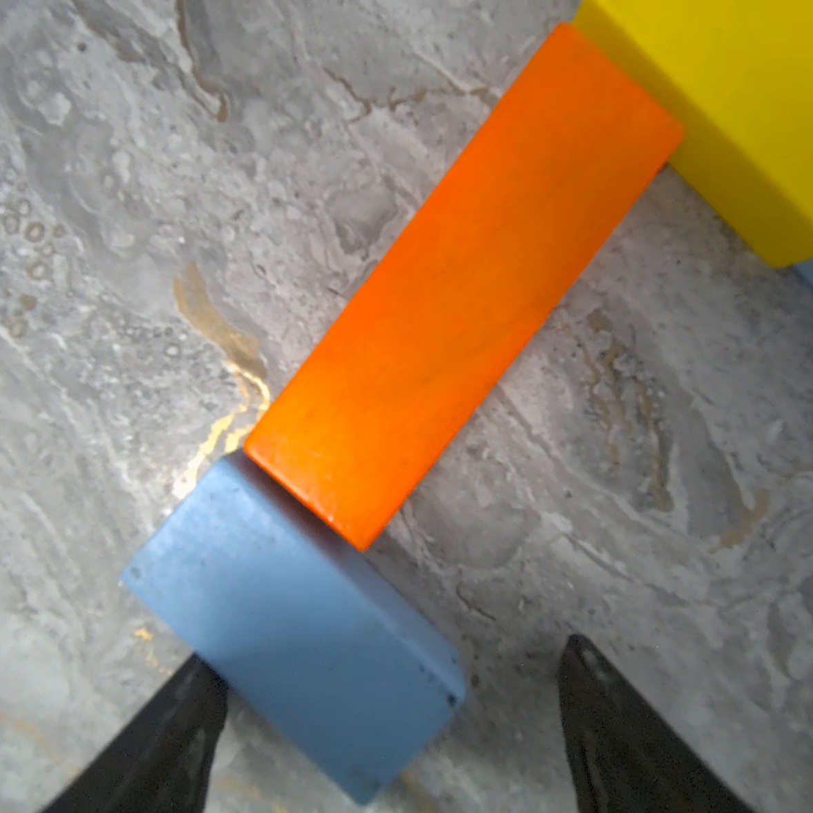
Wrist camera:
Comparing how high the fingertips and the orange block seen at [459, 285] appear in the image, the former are lower.
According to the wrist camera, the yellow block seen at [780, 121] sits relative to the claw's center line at 9.3 centimeters up.
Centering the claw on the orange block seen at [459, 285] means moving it 0.9 centimeters to the right and 6.9 centimeters up.
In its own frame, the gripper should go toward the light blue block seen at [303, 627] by 1.8 centimeters to the left and 1.7 centimeters up.
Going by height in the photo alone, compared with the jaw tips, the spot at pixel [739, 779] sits lower.
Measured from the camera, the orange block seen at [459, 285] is 8.0 centimeters away.
